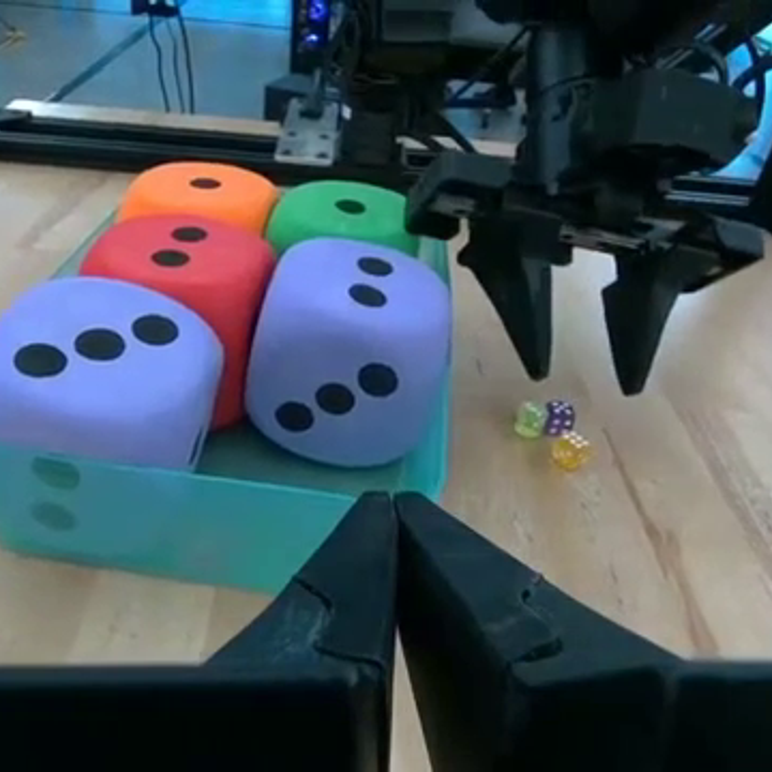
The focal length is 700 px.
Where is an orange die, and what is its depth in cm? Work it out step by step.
Position in the image: (200, 194)
Opposite edges: (130, 188), (273, 204)
Span in pixels = √((273 - 130)² + (204 - 188)²) = 144 px
Actual span ≈ 7.8 cm
Distance = focal length · actual span / span in pixels = 700 · 7.8 / 144 = 37.9 cm
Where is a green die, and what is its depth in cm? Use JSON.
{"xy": [342, 215], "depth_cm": 37.1}
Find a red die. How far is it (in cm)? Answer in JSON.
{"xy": [179, 258], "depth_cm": 31.2}
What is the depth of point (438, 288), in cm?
31.2
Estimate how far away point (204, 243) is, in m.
0.326
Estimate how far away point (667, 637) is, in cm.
26.9
